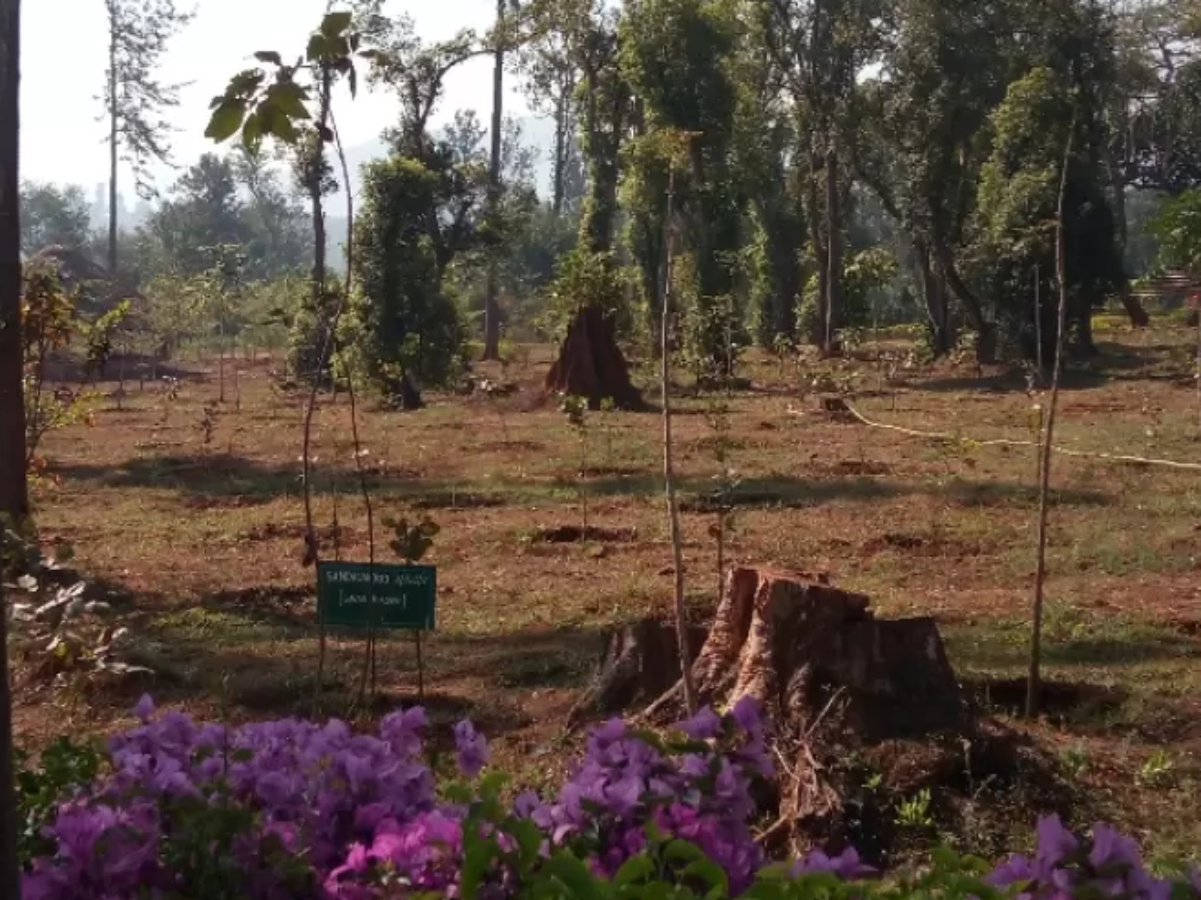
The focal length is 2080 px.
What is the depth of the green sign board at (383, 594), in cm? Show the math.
Edge pixels: (316, 598), (436, 600)
Real size ~ 27.7 cm
Size in the image = sqrt((436 - 316)**2 + (600 - 598)**2) = 120 px
Distance = focal length * real size / size in the image = 2080 * 27.7 / 120 = 480.1 cm
